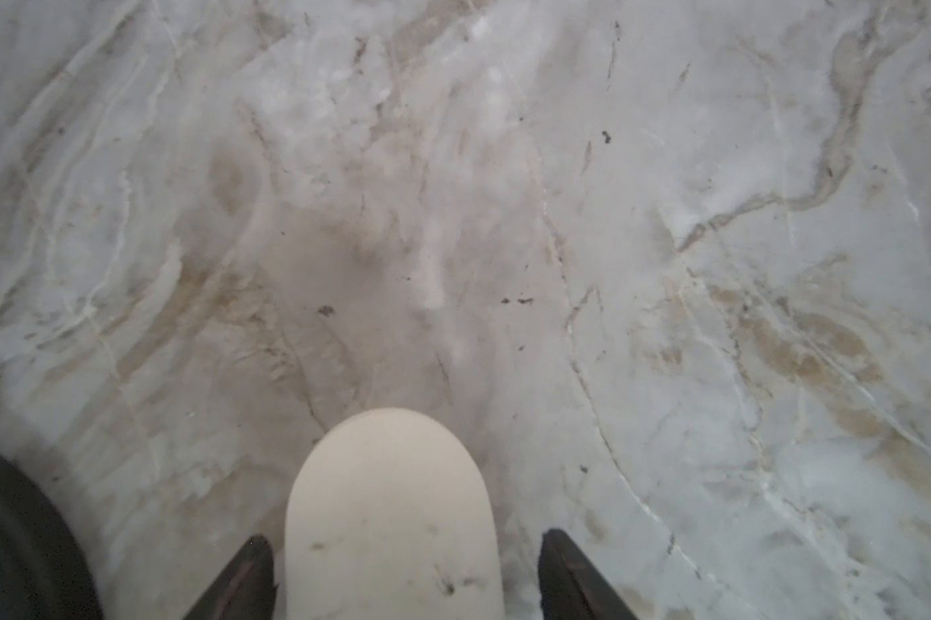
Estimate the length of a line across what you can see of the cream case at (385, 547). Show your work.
Physical span ~ 3.7 cm
Endpoints: (284, 547), (498, 547)
Span in pixels = 498 - 284 = 214 px
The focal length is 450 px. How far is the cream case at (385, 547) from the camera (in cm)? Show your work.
Depth = focal length * physical span / span in pixels = 450 * 3.7 / 214 = 7.8 cm
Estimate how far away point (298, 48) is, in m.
0.125
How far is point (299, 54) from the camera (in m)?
0.124
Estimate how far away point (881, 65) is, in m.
0.131
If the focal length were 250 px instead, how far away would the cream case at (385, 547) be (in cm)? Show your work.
Depth = focal length * physical span / span in pixels = 250 * 3.7 / 214 = 4.3 cm
